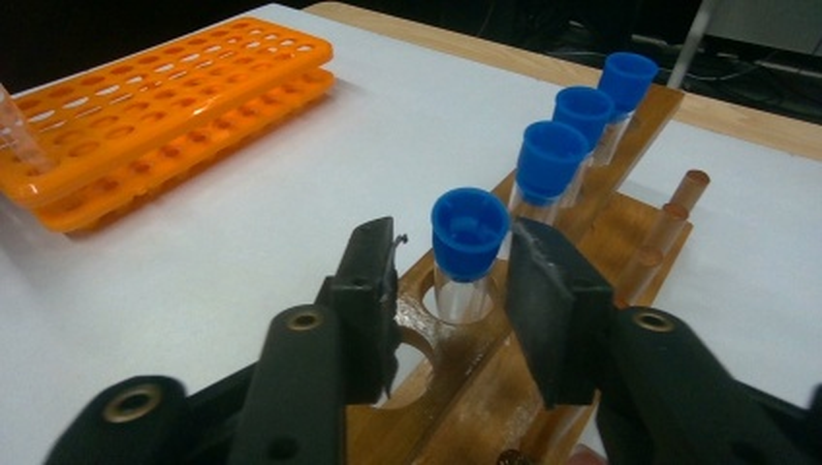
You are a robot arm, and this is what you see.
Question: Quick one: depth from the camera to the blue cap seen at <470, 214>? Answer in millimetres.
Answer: 78 millimetres, roughly.

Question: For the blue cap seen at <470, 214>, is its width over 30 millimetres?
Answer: nope

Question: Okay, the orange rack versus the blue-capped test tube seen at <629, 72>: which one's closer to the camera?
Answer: The blue-capped test tube is closer.

